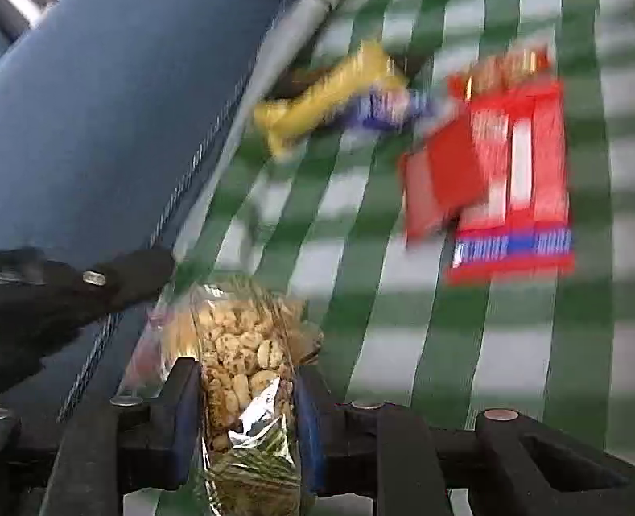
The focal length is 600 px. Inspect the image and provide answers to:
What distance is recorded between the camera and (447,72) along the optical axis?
41.3cm

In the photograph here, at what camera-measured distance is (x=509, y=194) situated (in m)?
0.317

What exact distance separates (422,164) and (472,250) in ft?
0.226

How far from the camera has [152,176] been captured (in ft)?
1.308

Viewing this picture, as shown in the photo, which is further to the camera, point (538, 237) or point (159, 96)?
point (159, 96)

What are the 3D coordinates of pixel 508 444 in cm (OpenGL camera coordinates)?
(2.9, -2.8, -8.5)

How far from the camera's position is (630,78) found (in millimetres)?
329

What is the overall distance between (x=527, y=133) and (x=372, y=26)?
20.8 centimetres

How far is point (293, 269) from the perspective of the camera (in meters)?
0.371

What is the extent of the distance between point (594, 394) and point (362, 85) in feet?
0.796

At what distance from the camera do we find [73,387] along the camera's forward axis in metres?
0.332

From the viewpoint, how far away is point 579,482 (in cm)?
7.8

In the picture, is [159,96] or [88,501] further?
[159,96]

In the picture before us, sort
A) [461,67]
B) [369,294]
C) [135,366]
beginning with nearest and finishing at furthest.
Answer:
[369,294], [135,366], [461,67]

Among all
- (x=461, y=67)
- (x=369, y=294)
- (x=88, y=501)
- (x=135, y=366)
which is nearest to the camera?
(x=88, y=501)

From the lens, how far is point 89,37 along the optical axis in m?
0.398

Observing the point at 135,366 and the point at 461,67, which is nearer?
the point at 135,366

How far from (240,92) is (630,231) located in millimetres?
331

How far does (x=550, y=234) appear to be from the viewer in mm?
294

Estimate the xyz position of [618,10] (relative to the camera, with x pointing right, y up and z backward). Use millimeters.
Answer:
(215, 168, -358)

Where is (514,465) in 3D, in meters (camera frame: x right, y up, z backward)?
(0.028, -0.029, -0.078)

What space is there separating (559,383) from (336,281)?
146 mm

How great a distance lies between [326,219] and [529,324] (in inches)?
6.24
